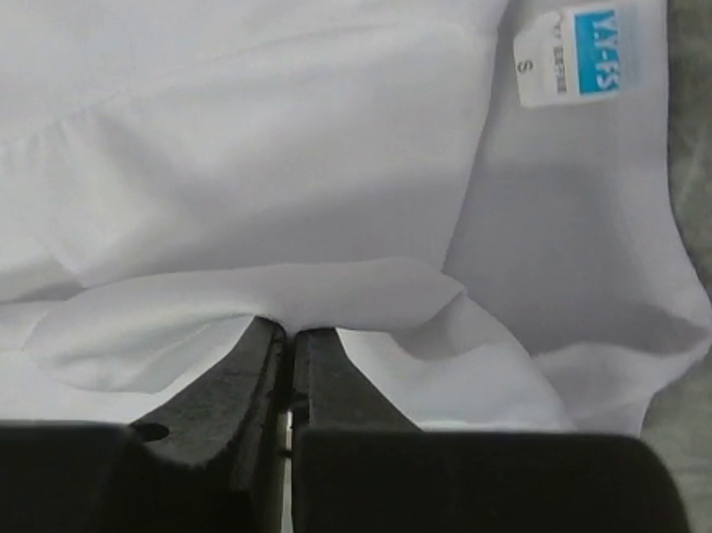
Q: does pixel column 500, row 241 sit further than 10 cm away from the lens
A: Yes
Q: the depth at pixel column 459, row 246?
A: ~21.1 cm
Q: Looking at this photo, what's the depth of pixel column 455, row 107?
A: ~18.8 cm
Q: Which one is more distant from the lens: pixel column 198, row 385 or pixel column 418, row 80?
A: Pixel column 418, row 80
